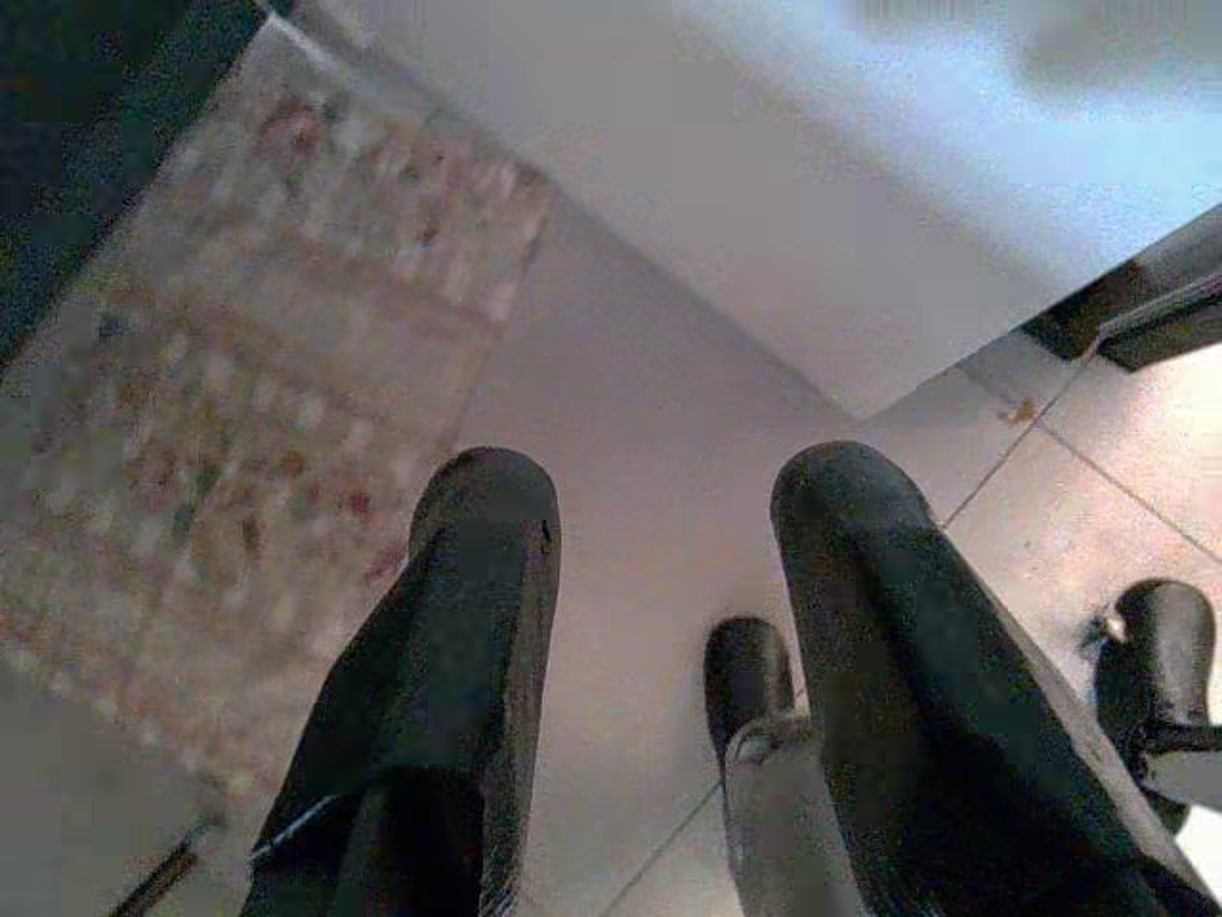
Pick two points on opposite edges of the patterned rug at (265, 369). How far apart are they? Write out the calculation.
True size ≈ 61.7 cm
Edge pixels: (70, 694), (419, 115)
Size in pixels = √((419 − 70)² + (694 − 115)²) = 676 px
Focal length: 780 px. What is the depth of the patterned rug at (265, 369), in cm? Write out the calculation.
Depth = focal length × true size / size in pixels = 780 × 61.7 / 676 = 71.2 cm
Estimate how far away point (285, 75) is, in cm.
71.2
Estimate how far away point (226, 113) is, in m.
0.719
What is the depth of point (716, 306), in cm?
62.8
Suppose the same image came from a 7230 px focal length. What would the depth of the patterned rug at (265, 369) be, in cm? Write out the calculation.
Depth = focal length × true size / size in pixels = 7230 × 61.7 / 676 = 659.9 cm
